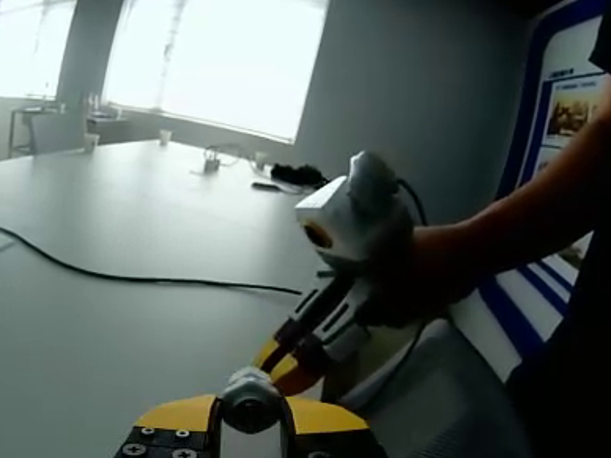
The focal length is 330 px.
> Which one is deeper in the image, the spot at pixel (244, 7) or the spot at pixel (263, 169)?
the spot at pixel (244, 7)
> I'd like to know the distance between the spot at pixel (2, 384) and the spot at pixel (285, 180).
about 1.55 m
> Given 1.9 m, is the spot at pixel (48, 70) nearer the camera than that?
no
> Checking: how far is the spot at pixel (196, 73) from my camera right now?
about 2.50 m
